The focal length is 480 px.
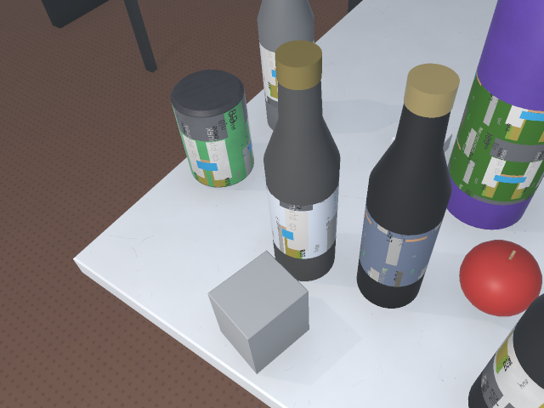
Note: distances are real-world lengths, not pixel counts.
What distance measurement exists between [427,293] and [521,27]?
0.24 meters

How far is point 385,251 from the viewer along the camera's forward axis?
0.38 meters

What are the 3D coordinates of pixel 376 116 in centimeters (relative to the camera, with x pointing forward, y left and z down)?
(60.8, -13.2, -11.0)

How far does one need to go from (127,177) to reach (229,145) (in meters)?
1.33

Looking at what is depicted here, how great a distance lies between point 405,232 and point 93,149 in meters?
1.70

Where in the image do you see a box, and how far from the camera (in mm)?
(261, 310), 370 mm

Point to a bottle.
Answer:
(408, 192)

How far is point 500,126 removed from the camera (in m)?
0.39

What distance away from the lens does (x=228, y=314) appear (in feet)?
1.22

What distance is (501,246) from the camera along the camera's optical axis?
0.41 m

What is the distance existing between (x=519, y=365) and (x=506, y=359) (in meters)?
0.02

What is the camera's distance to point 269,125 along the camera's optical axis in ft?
2.00

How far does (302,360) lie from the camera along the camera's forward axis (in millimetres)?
416

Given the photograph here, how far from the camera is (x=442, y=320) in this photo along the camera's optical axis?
16.91 inches

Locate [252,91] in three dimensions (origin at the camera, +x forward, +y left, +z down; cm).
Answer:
(200.6, 8.2, -46.5)

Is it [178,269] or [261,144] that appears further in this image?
[261,144]

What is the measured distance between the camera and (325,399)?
39.4 centimetres

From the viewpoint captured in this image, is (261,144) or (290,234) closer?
(290,234)
